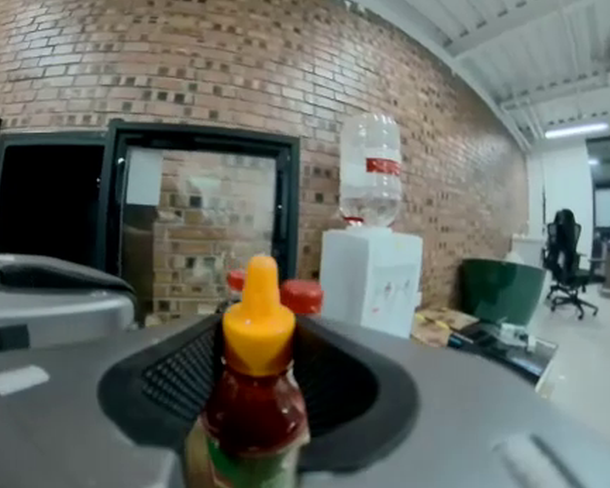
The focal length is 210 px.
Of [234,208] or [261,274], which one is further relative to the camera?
[234,208]

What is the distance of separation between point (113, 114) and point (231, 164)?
26.80 inches

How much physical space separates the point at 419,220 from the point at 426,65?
131.7 cm

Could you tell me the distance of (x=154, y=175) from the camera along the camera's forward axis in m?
0.315

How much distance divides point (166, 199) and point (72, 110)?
0.764 meters

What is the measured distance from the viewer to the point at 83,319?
65mm

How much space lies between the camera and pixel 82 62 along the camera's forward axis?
1.217 feet

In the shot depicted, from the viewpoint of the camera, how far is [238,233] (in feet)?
1.294

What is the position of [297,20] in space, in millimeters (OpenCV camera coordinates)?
(34, -1201, 800)

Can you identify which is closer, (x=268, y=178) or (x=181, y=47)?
(x=268, y=178)

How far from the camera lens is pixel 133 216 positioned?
12.10 inches

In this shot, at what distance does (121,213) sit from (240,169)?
24.4 cm

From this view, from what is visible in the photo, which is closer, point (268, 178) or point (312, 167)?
point (268, 178)

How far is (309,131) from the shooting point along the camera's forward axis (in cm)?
90.8

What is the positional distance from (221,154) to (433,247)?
1.535 meters

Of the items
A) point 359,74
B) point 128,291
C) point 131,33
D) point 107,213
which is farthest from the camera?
point 359,74

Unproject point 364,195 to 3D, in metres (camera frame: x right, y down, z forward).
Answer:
(0.221, -0.174, 0.776)

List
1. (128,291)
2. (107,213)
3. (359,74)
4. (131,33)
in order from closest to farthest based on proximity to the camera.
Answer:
(128,291), (107,213), (131,33), (359,74)

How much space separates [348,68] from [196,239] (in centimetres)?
124.5

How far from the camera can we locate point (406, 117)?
1.224 m

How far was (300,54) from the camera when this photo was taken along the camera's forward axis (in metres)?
0.838

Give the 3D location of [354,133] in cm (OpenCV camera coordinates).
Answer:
(21.1, -43.1, 78.8)

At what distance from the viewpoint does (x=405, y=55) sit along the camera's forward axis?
121.4 centimetres
